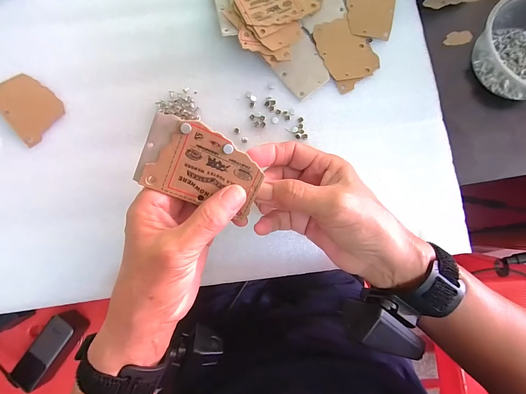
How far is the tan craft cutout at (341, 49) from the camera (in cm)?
29.2
